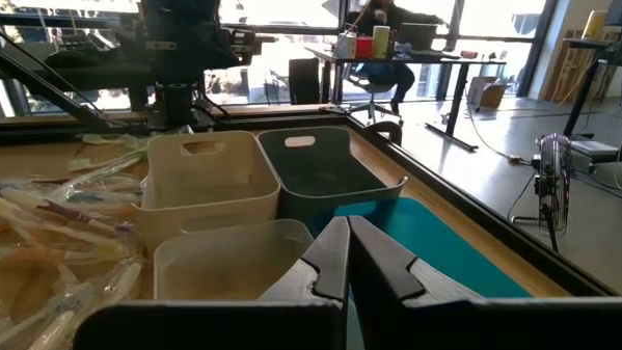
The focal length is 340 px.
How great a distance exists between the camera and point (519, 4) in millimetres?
4157

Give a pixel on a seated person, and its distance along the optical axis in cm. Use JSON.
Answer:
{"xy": [372, 15], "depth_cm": 256.6}

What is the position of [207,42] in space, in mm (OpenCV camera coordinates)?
(-147, -189, 477)

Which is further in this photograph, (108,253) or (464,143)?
(464,143)

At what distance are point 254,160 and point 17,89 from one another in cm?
335.1

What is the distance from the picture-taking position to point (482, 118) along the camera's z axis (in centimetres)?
370.5

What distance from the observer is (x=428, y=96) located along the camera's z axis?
162.84 inches

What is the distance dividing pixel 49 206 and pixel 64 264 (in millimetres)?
100

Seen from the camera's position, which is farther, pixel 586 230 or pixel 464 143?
pixel 464 143

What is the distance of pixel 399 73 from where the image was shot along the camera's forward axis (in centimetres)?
300.1

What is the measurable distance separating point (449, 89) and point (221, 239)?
440.9cm

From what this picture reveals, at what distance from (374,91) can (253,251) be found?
3.119 m

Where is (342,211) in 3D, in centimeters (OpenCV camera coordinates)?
(3.2, 3.7, 33.9)

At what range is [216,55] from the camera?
484 millimetres

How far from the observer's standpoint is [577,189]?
2365mm

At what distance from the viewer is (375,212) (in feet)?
1.162

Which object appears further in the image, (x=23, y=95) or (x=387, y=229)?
(x=23, y=95)

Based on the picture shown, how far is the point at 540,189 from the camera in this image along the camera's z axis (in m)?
1.647
